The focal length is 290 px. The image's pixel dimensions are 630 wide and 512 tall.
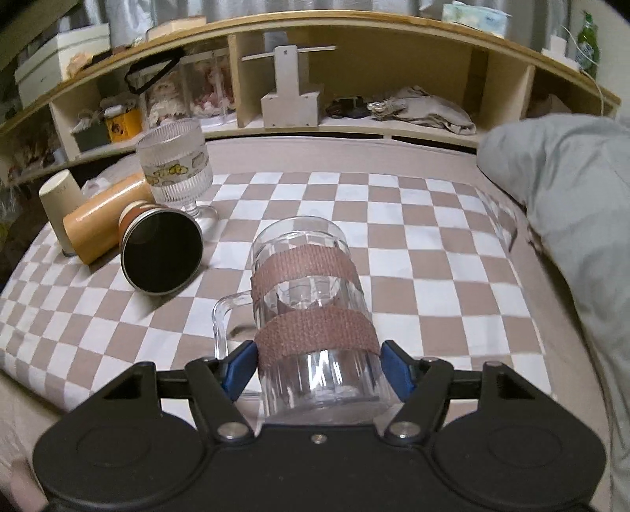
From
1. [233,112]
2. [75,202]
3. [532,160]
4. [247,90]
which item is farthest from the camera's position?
[233,112]

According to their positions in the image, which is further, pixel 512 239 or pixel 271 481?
pixel 512 239

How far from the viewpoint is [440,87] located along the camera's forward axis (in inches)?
27.96

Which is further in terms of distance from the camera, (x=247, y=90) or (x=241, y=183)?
(x=247, y=90)

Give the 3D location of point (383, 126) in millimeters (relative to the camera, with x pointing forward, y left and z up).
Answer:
(624, -147, 346)

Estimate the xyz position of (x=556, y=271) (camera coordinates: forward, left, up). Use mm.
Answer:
(377, -397, 2)

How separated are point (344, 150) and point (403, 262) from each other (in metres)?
0.368

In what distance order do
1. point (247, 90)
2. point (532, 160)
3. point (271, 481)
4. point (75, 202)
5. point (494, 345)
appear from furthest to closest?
1. point (247, 90)
2. point (532, 160)
3. point (75, 202)
4. point (494, 345)
5. point (271, 481)

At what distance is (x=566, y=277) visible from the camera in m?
0.303

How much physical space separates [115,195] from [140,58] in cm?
62.7

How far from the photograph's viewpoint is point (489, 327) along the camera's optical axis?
0.721 feet

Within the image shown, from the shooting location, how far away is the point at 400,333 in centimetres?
22.3

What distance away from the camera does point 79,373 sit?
0.189m

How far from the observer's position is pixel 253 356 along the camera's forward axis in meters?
0.126

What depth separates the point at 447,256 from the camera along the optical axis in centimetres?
27.4

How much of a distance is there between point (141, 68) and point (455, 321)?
2.999ft

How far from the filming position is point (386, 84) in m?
0.724

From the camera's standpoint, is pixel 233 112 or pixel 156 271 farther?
pixel 233 112

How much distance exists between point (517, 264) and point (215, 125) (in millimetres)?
744

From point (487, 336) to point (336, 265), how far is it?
0.518 ft

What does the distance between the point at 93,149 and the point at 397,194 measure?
0.989m

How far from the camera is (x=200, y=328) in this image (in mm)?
230

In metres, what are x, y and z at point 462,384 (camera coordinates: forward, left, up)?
(0.081, -0.045, -0.036)
